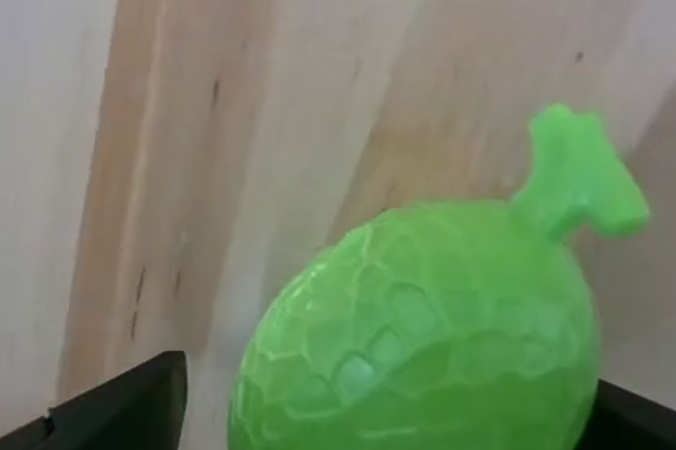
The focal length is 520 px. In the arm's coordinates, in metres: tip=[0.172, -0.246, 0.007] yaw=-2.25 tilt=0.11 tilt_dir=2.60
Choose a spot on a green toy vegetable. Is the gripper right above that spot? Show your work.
Green toy vegetable: at (415, 396)
Going straight down, the gripper lands at: (352, 374)
Error right in the picture ≈ 0.004 m
Error up in the picture ≈ 0.022 m, after correcting for the viewing angle (in raw pixels, the point is below the landing spot)
Picture right, in the arm's axes = (cos(yaw), sin(yaw)) = (cos(-2.25), sin(-2.25)) = (-0.628, -0.778)
Picture up, in the arm's axes = (-sin(yaw), cos(yaw)) = (0.778, -0.628)
Move = error right * picture right + error up * picture up = 0.004 * (-0.628, -0.778) + 0.022 * (0.778, -0.628) = (0.015, -0.017) m
New position = tip + move = (0.172, -0.246) + (0.015, -0.017) = (0.187, -0.263) m
Distance to move = sqrt(0.015^2 + (-0.017)^2) = 0.023 m
Lined up (within 0.02 m)? 0.023 >= 0.02, so no
